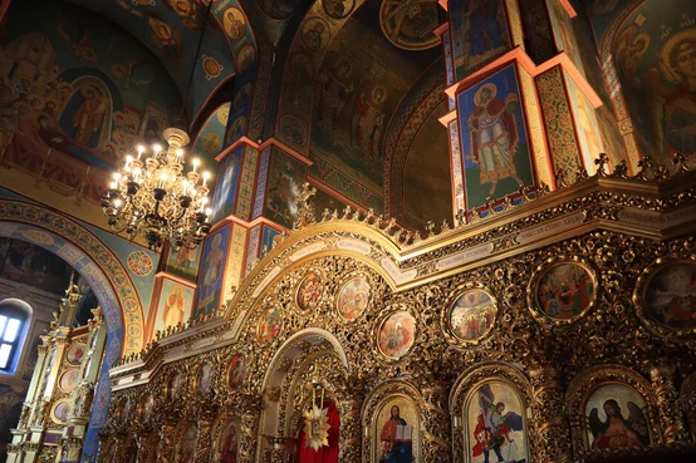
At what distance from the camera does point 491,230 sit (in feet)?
17.9

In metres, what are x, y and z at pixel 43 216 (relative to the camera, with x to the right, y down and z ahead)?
(-6.67, -0.33, 11.88)

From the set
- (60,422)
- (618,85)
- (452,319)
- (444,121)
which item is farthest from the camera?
(60,422)

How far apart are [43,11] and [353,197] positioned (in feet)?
29.0

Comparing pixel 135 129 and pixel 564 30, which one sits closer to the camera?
pixel 564 30

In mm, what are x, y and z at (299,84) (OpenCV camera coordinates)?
(-1127, -3430, 12632)

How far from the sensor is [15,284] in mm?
21879

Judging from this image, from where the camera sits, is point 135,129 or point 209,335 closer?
point 209,335

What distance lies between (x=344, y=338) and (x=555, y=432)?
2.76 meters

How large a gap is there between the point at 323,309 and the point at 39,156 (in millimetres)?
8909

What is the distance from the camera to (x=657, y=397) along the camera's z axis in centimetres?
398

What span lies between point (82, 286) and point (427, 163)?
15524 millimetres

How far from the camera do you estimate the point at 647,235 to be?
4381 mm

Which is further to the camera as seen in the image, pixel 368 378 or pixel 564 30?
pixel 564 30

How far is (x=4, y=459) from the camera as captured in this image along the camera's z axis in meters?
20.1

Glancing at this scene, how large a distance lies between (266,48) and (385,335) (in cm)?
885

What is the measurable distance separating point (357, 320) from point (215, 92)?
1022 centimetres

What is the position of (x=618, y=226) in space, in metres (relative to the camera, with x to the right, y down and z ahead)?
(2.29, -0.04, 4.57)

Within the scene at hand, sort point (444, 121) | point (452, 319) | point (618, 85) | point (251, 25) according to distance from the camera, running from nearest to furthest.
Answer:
1. point (452, 319)
2. point (444, 121)
3. point (618, 85)
4. point (251, 25)

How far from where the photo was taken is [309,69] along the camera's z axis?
12787 mm

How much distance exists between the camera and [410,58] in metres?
13.5

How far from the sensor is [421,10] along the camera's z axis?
486 inches

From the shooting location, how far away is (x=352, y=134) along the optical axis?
1380cm
